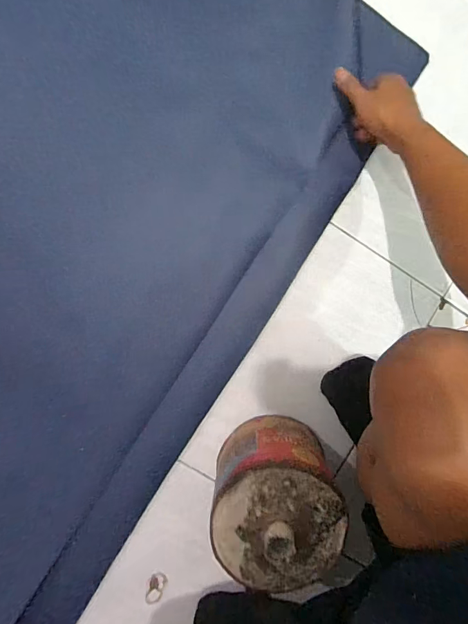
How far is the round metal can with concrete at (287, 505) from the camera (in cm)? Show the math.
Endpoints: (279, 415), (279, 595)
Actual size ≈ 21.5 cm
Size in the image = 595 - 415 = 180 px
Focal length ≈ 400 px
Depth = focal length * actual size / size in the image = 400 * 21.5 / 180 = 47.8 cm
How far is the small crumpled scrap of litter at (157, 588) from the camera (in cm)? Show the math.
Endpoints: (160, 572), (150, 604)
Actual size ≈ 4.8 cm
Size in the image = sqrt((160 - 150)^2 + (604 - 572)^2) = 34 px
Depth = focal length * actual size / size in the image = 400 * 4.8 / 34 = 56.5 cm
